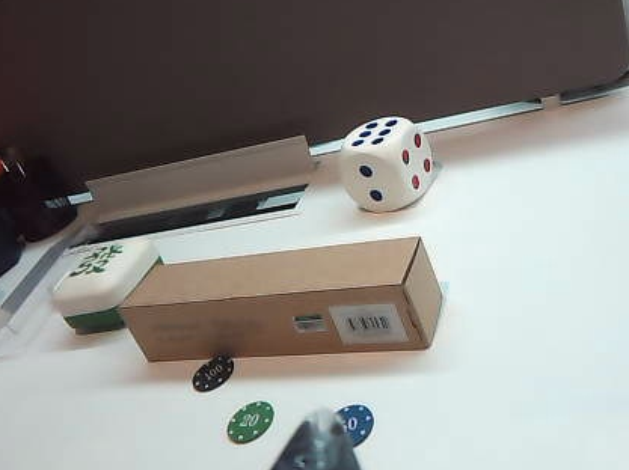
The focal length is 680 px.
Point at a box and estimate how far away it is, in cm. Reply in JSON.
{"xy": [362, 296], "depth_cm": 54.5}
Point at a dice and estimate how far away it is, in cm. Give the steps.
Position in the image: (385, 155)
Edge pixels: (340, 173), (431, 155)
Size in pixels = √((431 − 340)² + (173 − 155)²) = 93 px
Real size ≈ 10.6 cm
Depth = focal length × real size ÷ size in pixels = 680 × 10.6 ÷ 93 = 77.5 cm
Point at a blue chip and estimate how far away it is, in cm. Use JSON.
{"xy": [355, 416], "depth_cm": 51.4}
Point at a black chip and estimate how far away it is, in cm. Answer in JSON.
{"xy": [214, 371], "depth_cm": 61.6}
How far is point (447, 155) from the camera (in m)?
0.84
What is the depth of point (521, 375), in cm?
49.8
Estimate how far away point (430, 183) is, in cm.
78.5
